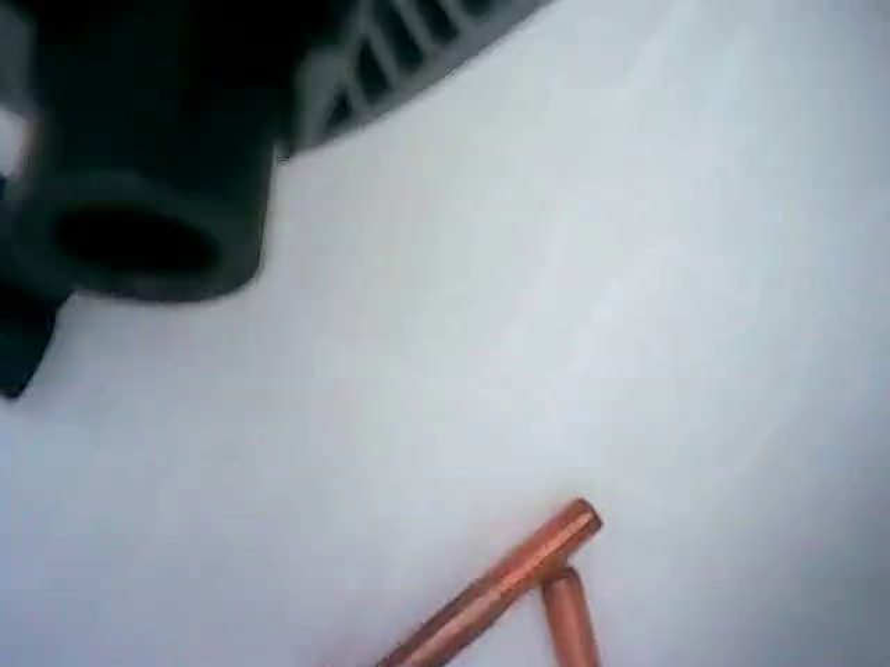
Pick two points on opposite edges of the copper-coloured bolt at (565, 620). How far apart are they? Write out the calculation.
Real size ≈ 1.5 cm
Opposite edges: (550, 624), (589, 615)
Apparent size = √((589 − 550)² + (624 − 615)²) = 40 px
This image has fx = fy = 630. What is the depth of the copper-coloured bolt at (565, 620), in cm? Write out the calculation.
Depth = focal length × real size / apparent size = 630 × 1.5 / 40 = 23.6 cm
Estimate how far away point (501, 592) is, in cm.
23.8
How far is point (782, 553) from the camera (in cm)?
23.3
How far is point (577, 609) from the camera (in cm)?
23.3
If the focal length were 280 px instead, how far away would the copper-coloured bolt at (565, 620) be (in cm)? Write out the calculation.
Depth = focal length × real size / apparent size = 280 × 1.5 / 40 = 10.5 cm
